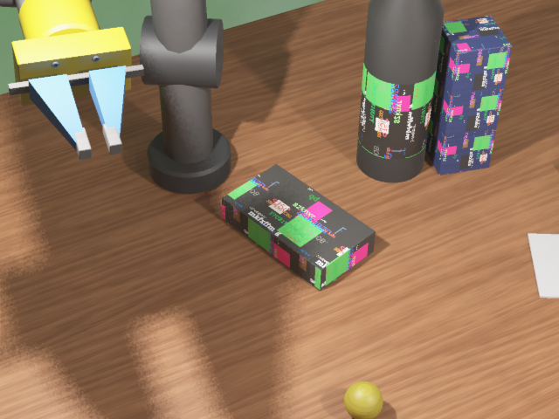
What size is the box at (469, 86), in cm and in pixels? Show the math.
True size ≈ 20.2 cm
Endpoints: (458, 171), (479, 16)
Size in the image = √((479 − 458)² + (171 − 16)²) = 156 px
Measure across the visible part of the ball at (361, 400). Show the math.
True size ≈ 3.9 cm
Endpoints: (344, 400), (383, 400)
Size in the image = 383 − 344 = 39 px
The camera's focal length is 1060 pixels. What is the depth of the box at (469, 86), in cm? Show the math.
Depth = focal length × true size ÷ size in the image = 1060 × 20.2 ÷ 156 = 137.3 cm
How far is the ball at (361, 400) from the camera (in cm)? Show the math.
Depth = focal length × true size ÷ size in the image = 1060 × 3.9 ÷ 39 = 106.0 cm
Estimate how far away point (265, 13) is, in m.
3.283
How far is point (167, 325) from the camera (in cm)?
118.3
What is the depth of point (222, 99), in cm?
148.4
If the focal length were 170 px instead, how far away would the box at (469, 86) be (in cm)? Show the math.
Depth = focal length × true size ÷ size in the image = 170 × 20.2 ÷ 156 = 22.0 cm
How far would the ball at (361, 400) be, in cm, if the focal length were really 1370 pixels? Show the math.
Depth = focal length × true size ÷ size in the image = 1370 × 3.9 ÷ 39 = 137.0 cm
